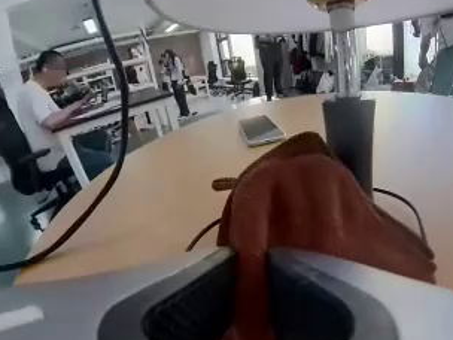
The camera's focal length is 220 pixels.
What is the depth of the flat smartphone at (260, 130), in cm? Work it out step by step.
True size ≈ 8.1 cm
Endpoints: (242, 134), (278, 127)
Size in the image = √((278 − 242)² + (134 − 127)²) = 37 px
Depth = focal length × true size ÷ size in the image = 220 × 8.1 ÷ 37 = 48.2 cm
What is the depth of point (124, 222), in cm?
25.9
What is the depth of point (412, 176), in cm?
25.7
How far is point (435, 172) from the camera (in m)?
0.252
